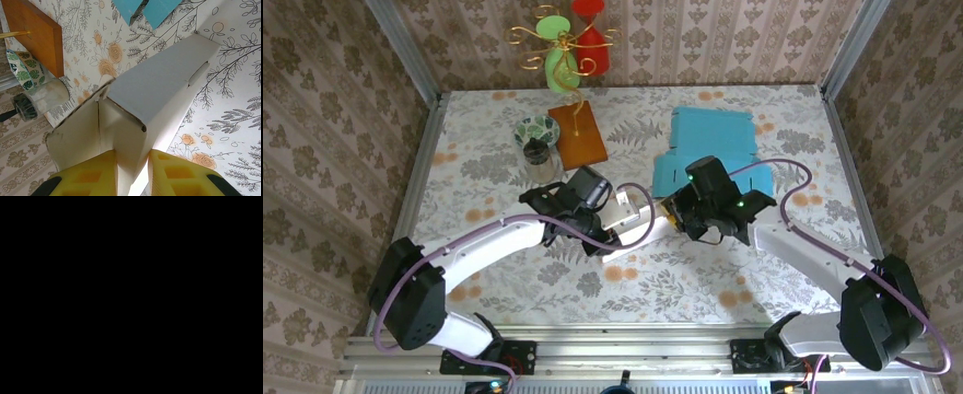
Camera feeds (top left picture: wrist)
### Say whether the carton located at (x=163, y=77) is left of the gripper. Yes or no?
no

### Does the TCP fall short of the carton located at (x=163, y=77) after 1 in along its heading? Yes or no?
no

